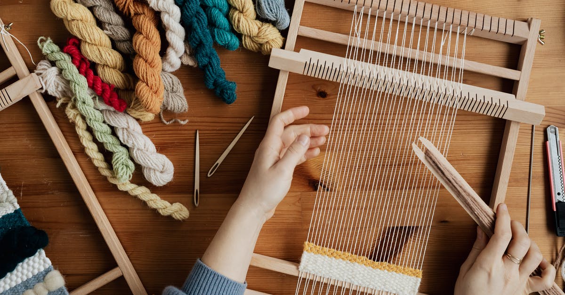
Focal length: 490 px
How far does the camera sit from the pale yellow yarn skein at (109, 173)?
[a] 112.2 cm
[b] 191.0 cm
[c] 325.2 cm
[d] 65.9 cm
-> d
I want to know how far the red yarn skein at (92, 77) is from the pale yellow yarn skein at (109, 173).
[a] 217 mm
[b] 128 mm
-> b
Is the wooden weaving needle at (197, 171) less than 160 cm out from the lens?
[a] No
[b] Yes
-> b
